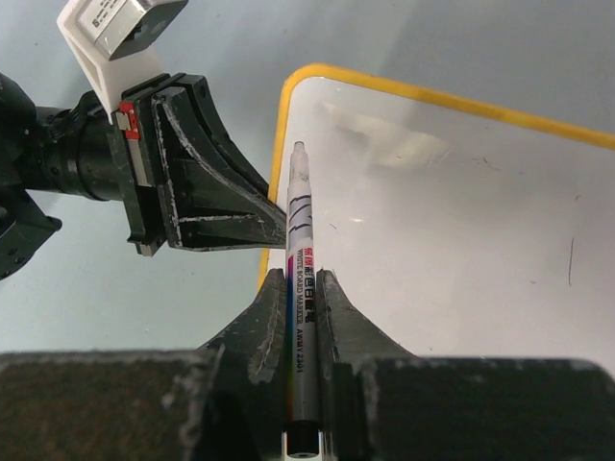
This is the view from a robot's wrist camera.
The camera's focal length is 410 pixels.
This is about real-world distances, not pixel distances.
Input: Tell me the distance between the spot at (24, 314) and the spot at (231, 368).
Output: 42.7 centimetres.
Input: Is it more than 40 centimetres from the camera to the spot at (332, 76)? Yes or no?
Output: No.
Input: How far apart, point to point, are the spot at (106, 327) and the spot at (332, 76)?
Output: 29.9 centimetres.
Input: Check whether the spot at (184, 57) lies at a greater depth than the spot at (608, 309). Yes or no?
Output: Yes.
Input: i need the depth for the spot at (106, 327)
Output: 36.6 centimetres.
